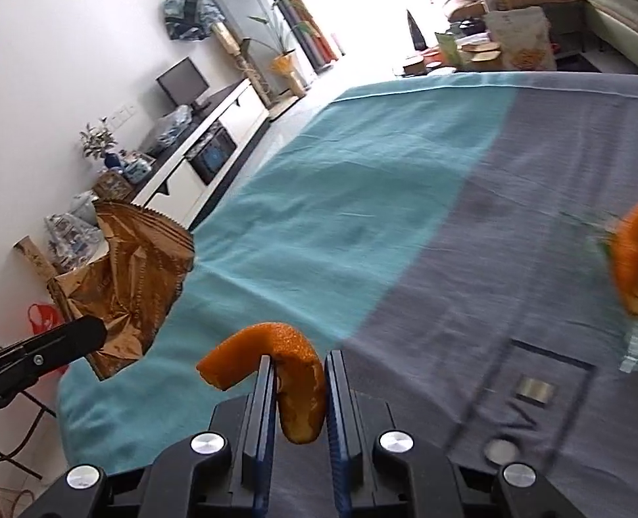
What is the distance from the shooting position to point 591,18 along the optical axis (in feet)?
4.399

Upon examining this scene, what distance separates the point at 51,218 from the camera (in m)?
1.497

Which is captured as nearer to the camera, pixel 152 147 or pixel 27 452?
pixel 27 452

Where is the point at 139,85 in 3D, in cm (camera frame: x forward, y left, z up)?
(211.5, 107.7, 106.6)

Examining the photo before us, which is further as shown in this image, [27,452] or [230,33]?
[230,33]

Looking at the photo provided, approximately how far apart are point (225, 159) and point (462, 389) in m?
2.235

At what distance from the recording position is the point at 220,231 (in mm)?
299

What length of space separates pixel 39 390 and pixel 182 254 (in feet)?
5.534

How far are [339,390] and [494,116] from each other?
22.7cm

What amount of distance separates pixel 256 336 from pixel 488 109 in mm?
231

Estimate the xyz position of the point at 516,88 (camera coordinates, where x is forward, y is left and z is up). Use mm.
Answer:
(253, -146, 125)

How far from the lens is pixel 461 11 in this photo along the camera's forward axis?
1611mm

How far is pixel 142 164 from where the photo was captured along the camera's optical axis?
1.766 metres

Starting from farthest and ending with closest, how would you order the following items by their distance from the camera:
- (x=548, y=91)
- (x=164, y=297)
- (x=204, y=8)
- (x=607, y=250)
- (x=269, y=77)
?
(x=269, y=77), (x=204, y=8), (x=548, y=91), (x=164, y=297), (x=607, y=250)

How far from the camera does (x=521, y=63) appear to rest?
2.559 ft

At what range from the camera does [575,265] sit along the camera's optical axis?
0.144m

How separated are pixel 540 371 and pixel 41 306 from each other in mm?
1745

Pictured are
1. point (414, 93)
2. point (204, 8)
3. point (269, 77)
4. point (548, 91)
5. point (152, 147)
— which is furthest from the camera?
point (269, 77)

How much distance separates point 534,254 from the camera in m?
0.158

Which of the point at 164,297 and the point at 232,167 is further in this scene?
the point at 232,167

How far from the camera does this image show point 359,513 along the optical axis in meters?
0.063

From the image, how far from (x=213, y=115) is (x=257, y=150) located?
389mm

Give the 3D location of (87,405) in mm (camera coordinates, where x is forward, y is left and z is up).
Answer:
(222, 152, -96)
